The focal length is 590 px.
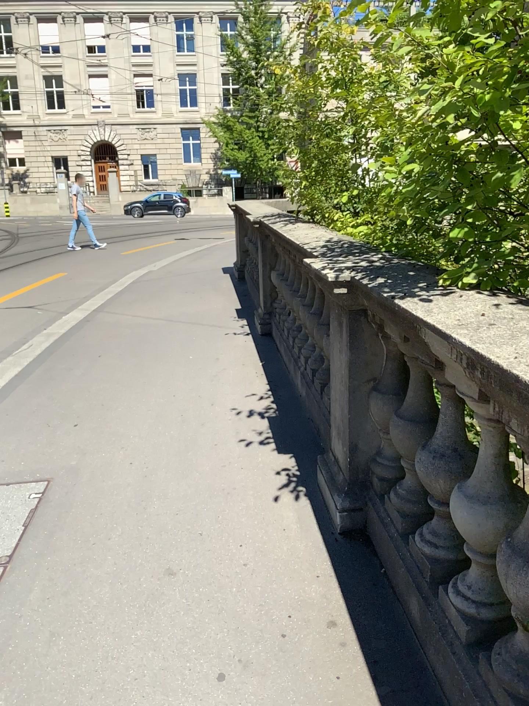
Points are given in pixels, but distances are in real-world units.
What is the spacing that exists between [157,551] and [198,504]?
1.20ft

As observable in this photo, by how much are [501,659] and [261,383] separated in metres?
2.97

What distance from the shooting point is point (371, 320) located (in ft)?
7.30

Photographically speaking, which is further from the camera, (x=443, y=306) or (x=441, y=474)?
(x=441, y=474)

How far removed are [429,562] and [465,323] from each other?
0.84m

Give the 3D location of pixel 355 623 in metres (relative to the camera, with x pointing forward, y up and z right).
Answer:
(1.90, -0.88, 0.29)

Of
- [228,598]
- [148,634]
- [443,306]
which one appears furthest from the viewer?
[228,598]

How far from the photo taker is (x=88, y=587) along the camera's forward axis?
2135 mm

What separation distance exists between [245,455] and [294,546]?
0.88 m

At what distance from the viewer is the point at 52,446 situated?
333 cm

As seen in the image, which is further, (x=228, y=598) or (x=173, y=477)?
(x=173, y=477)

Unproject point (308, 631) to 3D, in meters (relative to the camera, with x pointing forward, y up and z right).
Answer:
(1.87, -0.89, 0.14)

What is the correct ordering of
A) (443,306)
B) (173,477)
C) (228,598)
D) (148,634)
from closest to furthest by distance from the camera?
(443,306), (148,634), (228,598), (173,477)

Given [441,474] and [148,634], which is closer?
[441,474]

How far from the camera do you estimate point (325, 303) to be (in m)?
2.68

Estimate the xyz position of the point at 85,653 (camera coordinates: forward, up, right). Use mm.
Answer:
(1830, -939, -559)

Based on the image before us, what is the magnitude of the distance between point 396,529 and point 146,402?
2280 mm

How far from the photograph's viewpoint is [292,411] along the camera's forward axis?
3715mm

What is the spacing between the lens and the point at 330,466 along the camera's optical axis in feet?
8.59

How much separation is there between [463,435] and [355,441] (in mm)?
695

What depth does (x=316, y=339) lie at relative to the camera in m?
3.34

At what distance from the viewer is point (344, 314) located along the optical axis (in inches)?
91.5

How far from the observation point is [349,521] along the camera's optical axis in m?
2.33
